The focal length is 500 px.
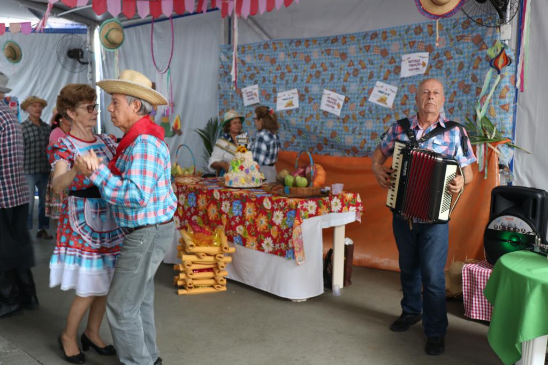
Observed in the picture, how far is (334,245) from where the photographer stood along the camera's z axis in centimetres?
416

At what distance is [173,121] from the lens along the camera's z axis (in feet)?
24.6

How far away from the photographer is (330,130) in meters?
5.52

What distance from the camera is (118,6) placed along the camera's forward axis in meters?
4.71

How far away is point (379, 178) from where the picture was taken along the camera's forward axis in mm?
3357

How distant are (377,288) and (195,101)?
4.02 meters

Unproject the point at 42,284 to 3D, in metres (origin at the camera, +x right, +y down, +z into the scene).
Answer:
(-2.06, 0.90, 4.48)

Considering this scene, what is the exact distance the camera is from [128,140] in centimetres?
236

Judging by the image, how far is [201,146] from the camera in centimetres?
722

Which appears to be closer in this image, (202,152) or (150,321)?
(150,321)

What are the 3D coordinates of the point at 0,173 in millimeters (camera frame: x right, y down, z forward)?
(-1885, -63, 3473)

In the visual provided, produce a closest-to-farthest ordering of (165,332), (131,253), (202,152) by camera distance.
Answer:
(131,253), (165,332), (202,152)

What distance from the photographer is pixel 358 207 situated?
4266mm

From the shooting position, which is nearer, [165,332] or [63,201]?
[63,201]

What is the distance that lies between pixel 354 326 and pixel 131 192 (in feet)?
6.74

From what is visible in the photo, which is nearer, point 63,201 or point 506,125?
point 63,201

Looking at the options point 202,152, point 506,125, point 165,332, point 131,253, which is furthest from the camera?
point 202,152

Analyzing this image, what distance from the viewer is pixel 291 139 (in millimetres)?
5891

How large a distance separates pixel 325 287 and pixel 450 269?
1058mm

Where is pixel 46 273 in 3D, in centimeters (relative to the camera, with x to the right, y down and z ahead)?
(-216, 87, 477)

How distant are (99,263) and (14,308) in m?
1.48

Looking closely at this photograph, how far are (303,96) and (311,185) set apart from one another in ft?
6.28

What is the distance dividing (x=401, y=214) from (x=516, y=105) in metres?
1.86
